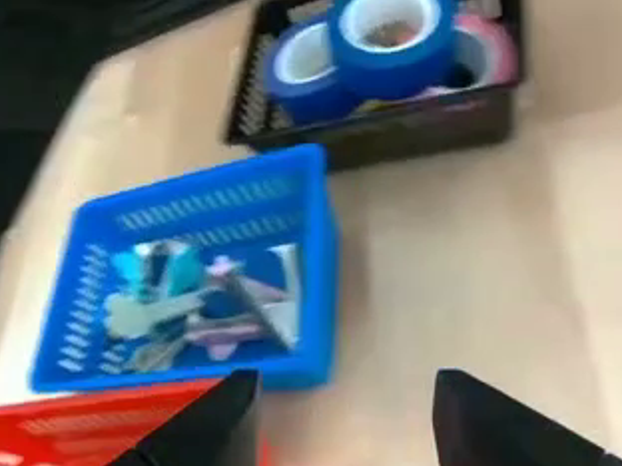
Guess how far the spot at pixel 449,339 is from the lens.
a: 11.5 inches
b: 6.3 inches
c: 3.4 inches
a
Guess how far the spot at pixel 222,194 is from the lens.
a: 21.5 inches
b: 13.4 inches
b
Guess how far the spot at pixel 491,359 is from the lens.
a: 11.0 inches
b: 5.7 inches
a
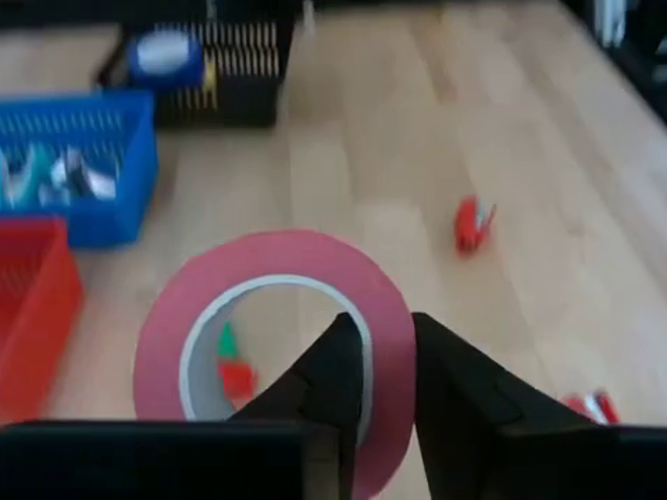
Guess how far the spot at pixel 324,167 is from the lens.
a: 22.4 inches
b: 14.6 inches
b
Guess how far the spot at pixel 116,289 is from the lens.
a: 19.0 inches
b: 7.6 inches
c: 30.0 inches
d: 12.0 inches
d
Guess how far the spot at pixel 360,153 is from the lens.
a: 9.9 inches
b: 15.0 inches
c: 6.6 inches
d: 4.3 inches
b
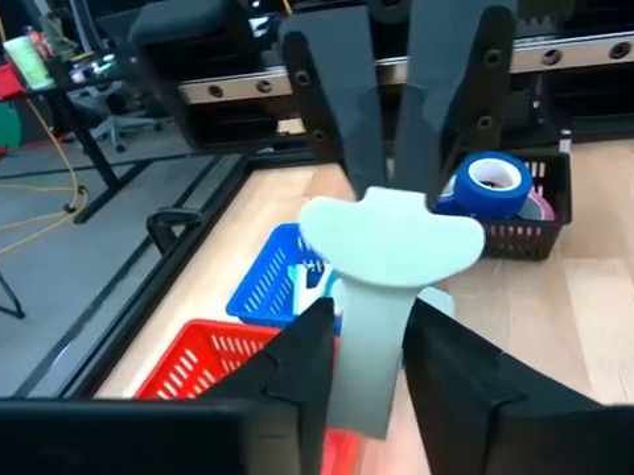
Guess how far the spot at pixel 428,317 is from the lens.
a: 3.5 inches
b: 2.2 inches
a
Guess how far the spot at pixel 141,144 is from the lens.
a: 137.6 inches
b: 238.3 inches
a
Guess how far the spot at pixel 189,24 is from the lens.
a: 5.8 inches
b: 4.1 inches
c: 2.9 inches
a
